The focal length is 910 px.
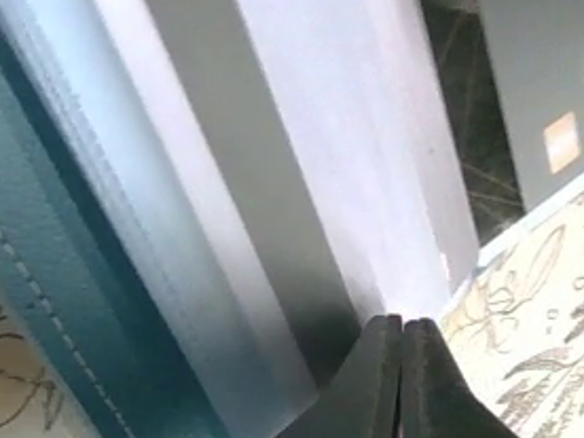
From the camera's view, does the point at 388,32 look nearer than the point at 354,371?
No

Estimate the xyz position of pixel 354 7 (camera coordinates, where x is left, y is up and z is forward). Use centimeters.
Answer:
(-0.9, 3.1, 13.2)

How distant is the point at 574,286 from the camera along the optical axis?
0.712ft

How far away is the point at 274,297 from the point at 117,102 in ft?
0.123

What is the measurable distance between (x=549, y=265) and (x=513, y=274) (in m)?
0.015

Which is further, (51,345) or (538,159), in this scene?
(538,159)

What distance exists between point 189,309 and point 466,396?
0.126ft

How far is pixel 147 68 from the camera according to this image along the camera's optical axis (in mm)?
109

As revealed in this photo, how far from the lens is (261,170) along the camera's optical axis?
0.124 meters

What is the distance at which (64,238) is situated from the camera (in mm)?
111

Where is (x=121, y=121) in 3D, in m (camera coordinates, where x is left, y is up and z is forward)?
(0.019, 0.011, 0.108)

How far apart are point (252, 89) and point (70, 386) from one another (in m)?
0.044

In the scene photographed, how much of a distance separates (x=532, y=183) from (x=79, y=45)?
100mm

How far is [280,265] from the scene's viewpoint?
0.130 metres

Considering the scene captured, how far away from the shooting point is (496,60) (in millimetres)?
158

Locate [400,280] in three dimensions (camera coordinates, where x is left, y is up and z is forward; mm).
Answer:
(-18, -10, 149)

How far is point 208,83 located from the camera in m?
0.115

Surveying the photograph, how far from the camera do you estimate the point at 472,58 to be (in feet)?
0.505

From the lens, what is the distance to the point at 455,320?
0.186 metres

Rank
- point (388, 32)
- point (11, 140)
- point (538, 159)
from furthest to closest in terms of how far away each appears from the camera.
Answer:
1. point (538, 159)
2. point (388, 32)
3. point (11, 140)

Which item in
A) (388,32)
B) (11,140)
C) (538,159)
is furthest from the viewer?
(538,159)

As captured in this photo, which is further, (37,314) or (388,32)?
(388,32)

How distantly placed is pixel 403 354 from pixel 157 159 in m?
0.041
